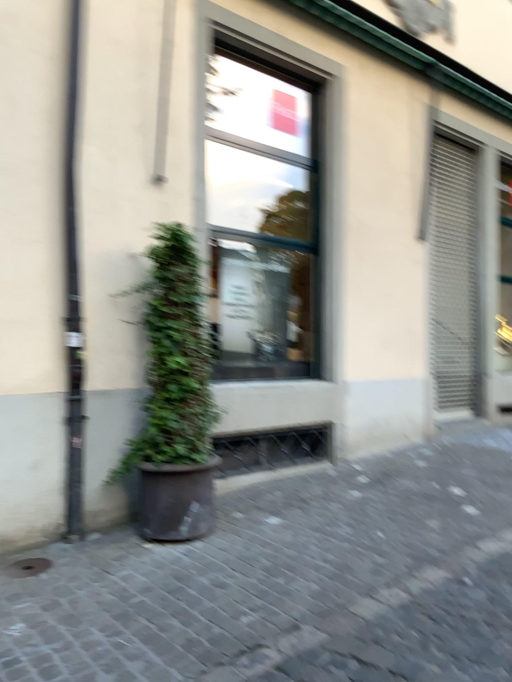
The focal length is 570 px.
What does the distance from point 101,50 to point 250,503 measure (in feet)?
11.6

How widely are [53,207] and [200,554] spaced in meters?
2.49

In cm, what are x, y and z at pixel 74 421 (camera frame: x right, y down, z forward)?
(-127, 61, 398)

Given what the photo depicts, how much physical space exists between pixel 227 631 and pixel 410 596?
0.94m

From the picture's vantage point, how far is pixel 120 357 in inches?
166

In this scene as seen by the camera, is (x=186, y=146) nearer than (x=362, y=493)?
No

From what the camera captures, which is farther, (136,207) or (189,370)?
(136,207)

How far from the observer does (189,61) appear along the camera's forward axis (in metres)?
4.70

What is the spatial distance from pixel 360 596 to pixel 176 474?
1465 mm

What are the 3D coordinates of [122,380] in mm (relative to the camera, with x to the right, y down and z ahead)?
(-985, 354, 4223)

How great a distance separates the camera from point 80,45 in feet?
13.4

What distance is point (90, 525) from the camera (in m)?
3.96

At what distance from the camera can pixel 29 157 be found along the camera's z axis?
12.5ft

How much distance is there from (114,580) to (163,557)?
0.36 m

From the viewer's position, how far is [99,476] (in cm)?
402

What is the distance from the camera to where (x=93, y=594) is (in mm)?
2988

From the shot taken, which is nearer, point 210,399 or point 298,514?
point 298,514

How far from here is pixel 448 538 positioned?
353 centimetres

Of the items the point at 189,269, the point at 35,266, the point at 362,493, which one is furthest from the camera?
the point at 362,493

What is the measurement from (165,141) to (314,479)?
3.04m

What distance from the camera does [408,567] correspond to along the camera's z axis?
10.3ft

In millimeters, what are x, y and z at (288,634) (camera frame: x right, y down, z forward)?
(149, 1357, 2557)

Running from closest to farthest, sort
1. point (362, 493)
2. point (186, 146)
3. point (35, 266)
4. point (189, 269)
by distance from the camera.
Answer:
1. point (35, 266)
2. point (189, 269)
3. point (362, 493)
4. point (186, 146)
